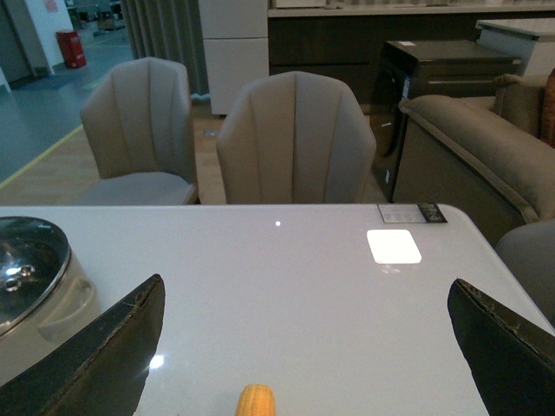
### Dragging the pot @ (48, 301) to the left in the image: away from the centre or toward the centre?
Away from the centre

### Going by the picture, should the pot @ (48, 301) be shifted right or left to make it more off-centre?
Left

